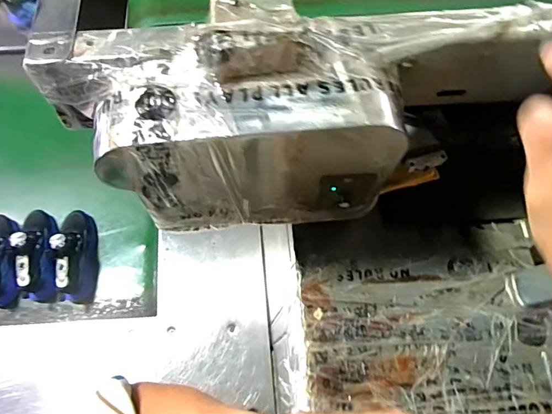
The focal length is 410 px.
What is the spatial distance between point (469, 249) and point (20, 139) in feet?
4.201

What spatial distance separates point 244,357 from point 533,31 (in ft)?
2.405

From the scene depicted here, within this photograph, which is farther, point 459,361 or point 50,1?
point 459,361

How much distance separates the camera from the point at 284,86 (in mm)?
338

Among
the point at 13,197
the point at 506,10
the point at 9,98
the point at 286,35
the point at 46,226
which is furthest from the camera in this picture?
the point at 13,197

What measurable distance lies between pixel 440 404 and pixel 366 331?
4.23 inches

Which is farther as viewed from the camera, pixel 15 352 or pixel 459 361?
pixel 15 352

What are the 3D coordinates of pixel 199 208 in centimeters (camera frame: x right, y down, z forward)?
(-8.7, 0.1, 45.1)

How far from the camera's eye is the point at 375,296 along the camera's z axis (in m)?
0.511

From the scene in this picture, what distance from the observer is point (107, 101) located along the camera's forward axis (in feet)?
1.113

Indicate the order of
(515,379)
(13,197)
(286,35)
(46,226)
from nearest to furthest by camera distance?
(286,35) < (515,379) < (46,226) < (13,197)

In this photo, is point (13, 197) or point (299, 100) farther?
point (13, 197)

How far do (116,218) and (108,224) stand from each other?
0.030 m

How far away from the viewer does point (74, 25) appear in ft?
1.120

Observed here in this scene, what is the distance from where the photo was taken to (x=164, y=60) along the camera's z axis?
0.340 meters

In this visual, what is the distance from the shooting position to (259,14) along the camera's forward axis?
329 mm

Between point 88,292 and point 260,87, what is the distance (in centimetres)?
76.0

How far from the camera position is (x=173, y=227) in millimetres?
487

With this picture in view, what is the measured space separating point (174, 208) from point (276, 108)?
6.71 inches

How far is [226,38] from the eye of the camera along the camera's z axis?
0.319 m

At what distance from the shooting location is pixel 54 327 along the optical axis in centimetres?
85.3

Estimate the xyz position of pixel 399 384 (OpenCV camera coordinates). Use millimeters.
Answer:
(139, 203, 478)

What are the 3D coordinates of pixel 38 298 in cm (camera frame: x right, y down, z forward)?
(-52.3, 20.1, 84.1)
